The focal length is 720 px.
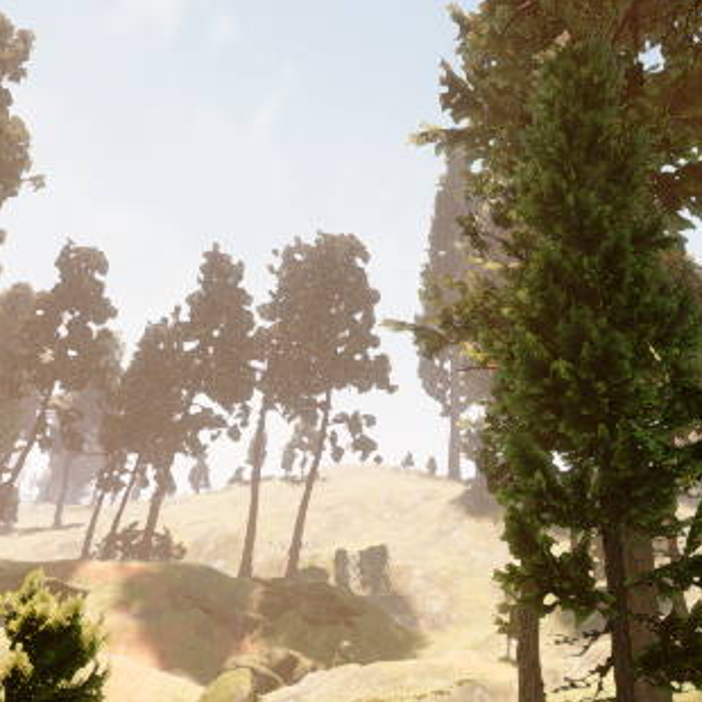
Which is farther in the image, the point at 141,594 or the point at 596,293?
the point at 141,594

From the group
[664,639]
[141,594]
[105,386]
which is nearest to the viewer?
[664,639]

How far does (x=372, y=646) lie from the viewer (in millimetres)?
59802

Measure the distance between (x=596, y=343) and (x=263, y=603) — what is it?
158 feet

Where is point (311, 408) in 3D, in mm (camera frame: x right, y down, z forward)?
(-4029, 5692, 79405)

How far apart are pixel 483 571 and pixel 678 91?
50.8 meters

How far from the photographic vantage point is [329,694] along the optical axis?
38.0m

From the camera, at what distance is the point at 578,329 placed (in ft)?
63.5

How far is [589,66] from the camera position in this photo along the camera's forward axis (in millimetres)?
22886

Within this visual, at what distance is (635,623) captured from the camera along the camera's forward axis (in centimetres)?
3091

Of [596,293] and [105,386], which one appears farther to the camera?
[105,386]

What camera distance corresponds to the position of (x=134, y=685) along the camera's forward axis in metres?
45.0

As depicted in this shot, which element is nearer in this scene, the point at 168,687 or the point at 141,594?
the point at 168,687

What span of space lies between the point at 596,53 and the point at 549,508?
15.8m

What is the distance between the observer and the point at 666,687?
1903cm

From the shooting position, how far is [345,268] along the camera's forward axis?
7729cm

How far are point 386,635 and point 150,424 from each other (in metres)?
30.1

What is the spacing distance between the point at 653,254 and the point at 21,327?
213 feet

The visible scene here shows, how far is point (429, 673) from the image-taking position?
38.7m

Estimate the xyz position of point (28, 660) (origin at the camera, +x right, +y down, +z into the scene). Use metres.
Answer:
(-3.20, 3.02, 7.81)

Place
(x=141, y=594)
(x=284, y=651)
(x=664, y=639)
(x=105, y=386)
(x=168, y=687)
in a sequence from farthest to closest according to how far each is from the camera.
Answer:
(x=105, y=386), (x=141, y=594), (x=284, y=651), (x=168, y=687), (x=664, y=639)

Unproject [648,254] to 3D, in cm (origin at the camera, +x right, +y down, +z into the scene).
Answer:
(946, -313, 2231)

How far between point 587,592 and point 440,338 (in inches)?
889
